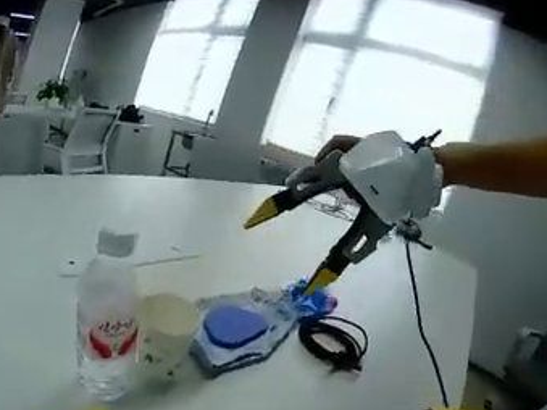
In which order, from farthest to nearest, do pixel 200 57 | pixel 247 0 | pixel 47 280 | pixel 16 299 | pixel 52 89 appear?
pixel 200 57 > pixel 247 0 > pixel 52 89 > pixel 47 280 > pixel 16 299

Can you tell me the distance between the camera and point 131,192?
96.6 cm

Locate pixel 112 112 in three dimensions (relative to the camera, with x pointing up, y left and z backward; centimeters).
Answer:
(77.4, 124.8, -239.5)

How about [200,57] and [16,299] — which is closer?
[16,299]

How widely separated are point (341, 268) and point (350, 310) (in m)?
0.346

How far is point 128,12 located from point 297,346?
6023 millimetres

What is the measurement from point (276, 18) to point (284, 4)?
0.189 m

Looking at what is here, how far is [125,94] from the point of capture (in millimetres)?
4544

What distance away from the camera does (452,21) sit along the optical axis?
2.246 m

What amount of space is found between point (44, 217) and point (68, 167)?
192.2cm

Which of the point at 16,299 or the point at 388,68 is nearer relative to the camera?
the point at 16,299

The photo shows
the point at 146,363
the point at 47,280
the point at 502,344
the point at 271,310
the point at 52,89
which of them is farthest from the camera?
the point at 52,89

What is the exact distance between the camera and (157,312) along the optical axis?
12.59 inches

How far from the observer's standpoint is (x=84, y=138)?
231.8 centimetres

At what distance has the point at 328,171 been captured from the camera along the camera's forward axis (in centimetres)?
33.8

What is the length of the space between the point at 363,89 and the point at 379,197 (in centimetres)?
269.8

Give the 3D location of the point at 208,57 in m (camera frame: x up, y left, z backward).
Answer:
(1.769, 0.743, -3.704)

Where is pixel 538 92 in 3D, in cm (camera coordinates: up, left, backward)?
(94.2, -192.2, -185.1)

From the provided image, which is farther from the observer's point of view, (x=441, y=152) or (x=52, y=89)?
(x=52, y=89)

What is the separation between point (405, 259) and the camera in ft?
4.161

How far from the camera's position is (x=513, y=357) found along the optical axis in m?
1.369

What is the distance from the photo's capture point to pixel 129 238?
0.816ft

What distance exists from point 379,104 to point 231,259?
7.639 feet
